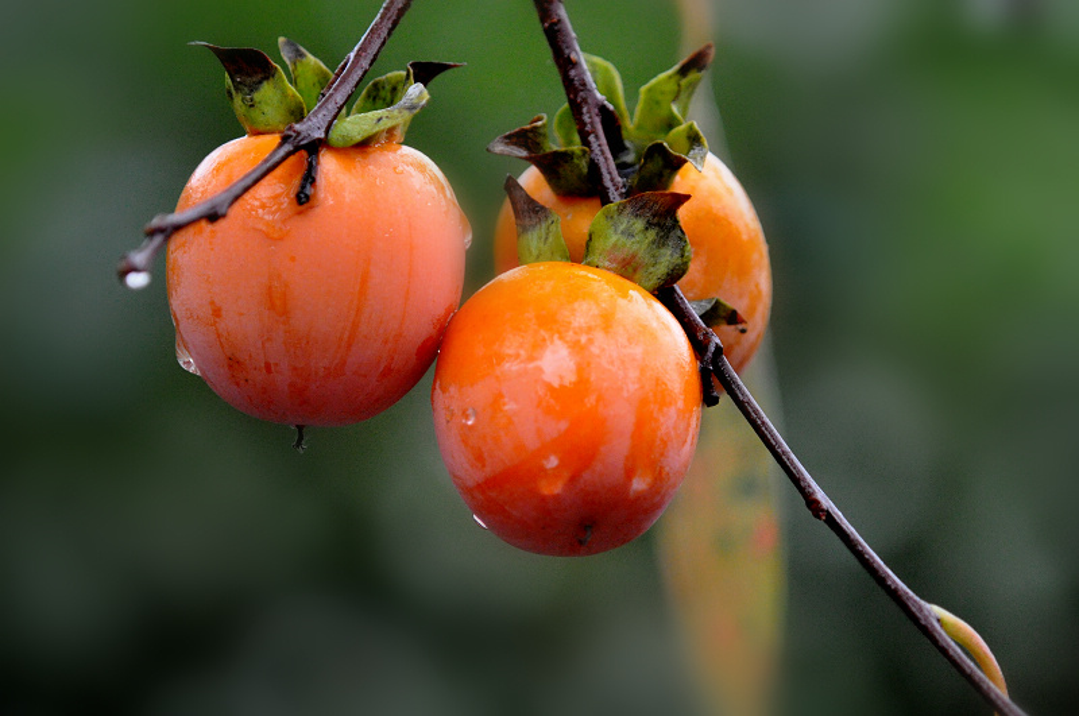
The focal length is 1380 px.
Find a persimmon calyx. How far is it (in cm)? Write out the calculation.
Location: (305, 89)
Opposite edges: (192, 43), (421, 105)
Size in the image = √((421 − 192)² + (105 − 43)²) = 237 px
True size ≈ 4.5 cm
Depth = focal length × true size ÷ size in the image = 1380 × 4.5 ÷ 237 = 26.2 cm
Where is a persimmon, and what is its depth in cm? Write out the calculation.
Location: (317, 256)
Opposite edges: (298, 424), (328, 73)
Size in the image = √((328 − 298)² + (424 − 73)²) = 352 px
True size ≈ 6.4 cm
Depth = focal length × true size ÷ size in the image = 1380 × 6.4 ÷ 352 = 25.1 cm
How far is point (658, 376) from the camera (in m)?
0.248
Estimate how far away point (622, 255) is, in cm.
26.7
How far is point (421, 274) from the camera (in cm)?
25.6
